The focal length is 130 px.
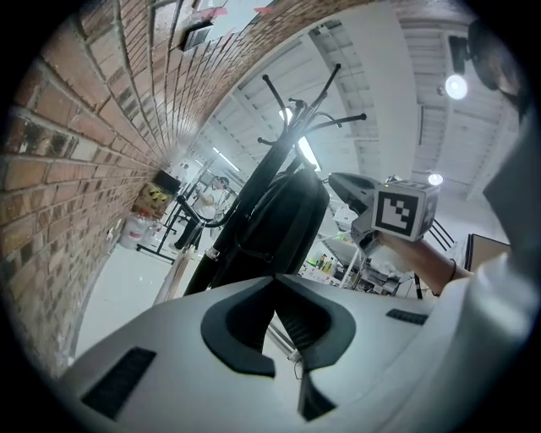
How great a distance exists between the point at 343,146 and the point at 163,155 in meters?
2.366

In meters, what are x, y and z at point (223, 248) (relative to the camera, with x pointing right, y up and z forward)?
(-0.116, -0.080, 0.294)

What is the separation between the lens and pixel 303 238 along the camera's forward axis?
250mm

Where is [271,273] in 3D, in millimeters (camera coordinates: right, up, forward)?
(1, -113, 234)

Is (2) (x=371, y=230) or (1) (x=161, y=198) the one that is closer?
(2) (x=371, y=230)

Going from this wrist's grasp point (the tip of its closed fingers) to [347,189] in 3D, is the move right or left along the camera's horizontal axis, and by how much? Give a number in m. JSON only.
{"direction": "right", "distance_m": 0.129}

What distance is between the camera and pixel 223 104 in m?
1.952

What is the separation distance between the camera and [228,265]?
277 millimetres

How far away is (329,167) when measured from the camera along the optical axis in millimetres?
2196

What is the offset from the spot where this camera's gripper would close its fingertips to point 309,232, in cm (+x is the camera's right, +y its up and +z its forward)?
(7.1, 1.7, 14.3)

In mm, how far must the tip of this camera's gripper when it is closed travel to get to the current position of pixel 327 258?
1505

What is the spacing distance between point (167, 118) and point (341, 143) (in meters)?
2.056

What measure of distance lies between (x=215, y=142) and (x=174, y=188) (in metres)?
2.206

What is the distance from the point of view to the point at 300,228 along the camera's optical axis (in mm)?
248

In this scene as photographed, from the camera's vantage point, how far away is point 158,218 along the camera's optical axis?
1325 mm

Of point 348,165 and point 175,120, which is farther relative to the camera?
point 348,165

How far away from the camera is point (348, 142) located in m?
1.522

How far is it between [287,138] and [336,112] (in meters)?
1.597

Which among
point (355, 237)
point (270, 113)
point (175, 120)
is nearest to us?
point (355, 237)

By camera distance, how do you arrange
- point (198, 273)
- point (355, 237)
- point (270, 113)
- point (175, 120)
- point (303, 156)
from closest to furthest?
point (355, 237) → point (198, 273) → point (303, 156) → point (175, 120) → point (270, 113)

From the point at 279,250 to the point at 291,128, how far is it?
1.126 ft

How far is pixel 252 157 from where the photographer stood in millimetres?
3241

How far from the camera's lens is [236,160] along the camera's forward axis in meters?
3.551

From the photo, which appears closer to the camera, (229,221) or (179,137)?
(229,221)

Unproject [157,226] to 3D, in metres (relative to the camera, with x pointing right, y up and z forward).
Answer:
(-1.651, -0.157, 1.495)

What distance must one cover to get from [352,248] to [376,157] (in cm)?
140.6

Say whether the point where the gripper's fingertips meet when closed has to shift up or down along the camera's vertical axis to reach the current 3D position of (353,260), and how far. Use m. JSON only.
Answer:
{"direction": "down", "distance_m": 0.370}
